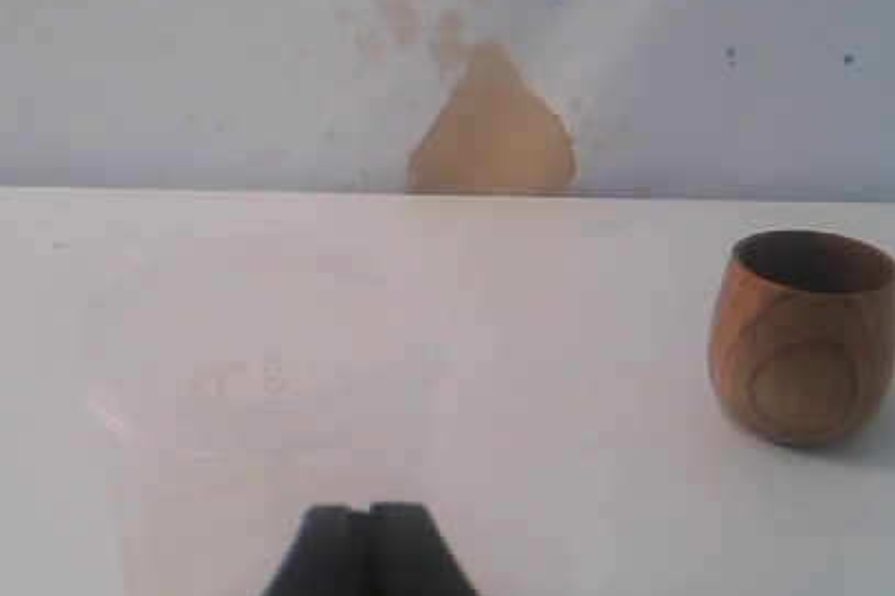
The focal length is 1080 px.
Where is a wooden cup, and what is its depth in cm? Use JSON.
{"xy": [808, 337], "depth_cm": 43.8}
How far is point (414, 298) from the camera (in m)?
0.613
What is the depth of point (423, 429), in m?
0.491
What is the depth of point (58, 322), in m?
0.589
